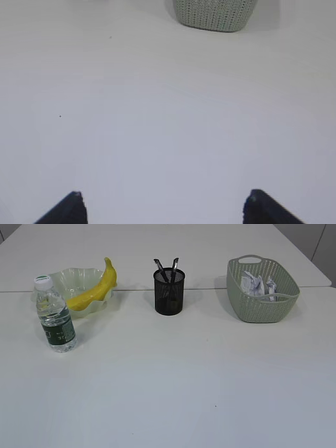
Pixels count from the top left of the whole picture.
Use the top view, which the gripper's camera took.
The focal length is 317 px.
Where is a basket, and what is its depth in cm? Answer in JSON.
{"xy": [215, 7], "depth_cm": 50.6}
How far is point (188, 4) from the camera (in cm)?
51.4
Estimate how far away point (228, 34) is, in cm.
54.6
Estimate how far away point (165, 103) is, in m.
0.443
